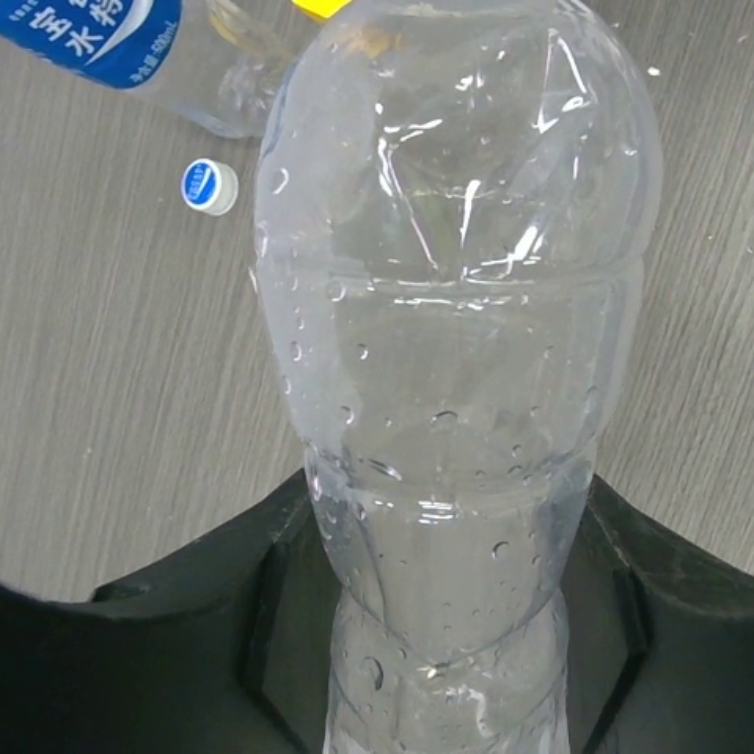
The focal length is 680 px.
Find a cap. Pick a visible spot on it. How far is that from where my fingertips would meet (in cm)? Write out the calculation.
Where the fingertips would meet: at (444, 462), depth ~ 14.9 cm
Cap: at (211, 187), depth ~ 38.8 cm
Ahead = object depth - fingertip depth = 38.8 - 14.9 = 23.9 cm
Right of the fingertips ~ -13.9 cm
Down from the fingertips ~ -12.8 cm
Straight-line distance = sqrt(ahead**2 + right**2 + down**2) = sqrt(23.9**2 + (-13.9)**2 + (-12.8)**2) = 30.5 cm
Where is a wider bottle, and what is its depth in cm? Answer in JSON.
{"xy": [187, 54], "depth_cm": 30.1}
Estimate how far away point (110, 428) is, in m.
0.45
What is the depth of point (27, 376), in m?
0.48
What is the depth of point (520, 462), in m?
0.09
